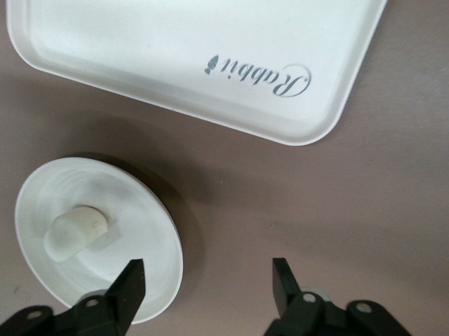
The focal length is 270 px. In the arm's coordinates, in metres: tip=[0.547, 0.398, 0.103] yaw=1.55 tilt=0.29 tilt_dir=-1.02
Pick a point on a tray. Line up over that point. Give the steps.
Tray: pixel (265, 69)
Going straight down, the gripper lands at: (240, 202)
Offset right in the picture ≈ 0.020 m
Offset up in the picture ≈ 0.120 m
Picture right, in the arm's axes = (cos(yaw), sin(yaw)) = (cos(1.55), sin(1.55)) = (0.021, 1.000)
Picture up, in the arm's axes = (-sin(yaw), cos(yaw)) = (-1.000, 0.021)
Move = offset right × picture right + offset up × picture up = 0.020 × (0.021, 1.000) + 0.120 × (-1.000, 0.021) = (-0.120, 0.023) m
New position = tip + move = (0.547, 0.398) + (-0.120, 0.023) = (0.427, 0.421) m
Length of the move = √((-0.120)² + 0.023²) = 0.122 m
Lined up before moving (within 0.02 m)? 0.122 ≥ 0.02, so no
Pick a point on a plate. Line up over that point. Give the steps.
Plate: pixel (67, 183)
Going straight down, the gripper lands at: (240, 202)
Offset right in the picture ≈ -0.186 m
Offset up in the picture ≈ 0.010 m
Picture right, in the arm's axes = (cos(yaw), sin(yaw)) = (cos(1.55), sin(1.55)) = (0.021, 1.000)
Picture up, in the arm's axes = (-sin(yaw), cos(yaw)) = (-1.000, 0.021)
Move = offset right × picture right + offset up × picture up = -0.186 × (0.021, 1.000) + 0.010 × (-1.000, 0.021) = (-0.014, -0.186) m
New position = tip + move = (0.547, 0.398) + (-0.014, -0.186) = (0.533, 0.212) m
Length of the move = √((-0.014)² + (-0.186)²) = 0.187 m
Lined up before moving (within 0.02 m)? 0.187 ≥ 0.02, so no
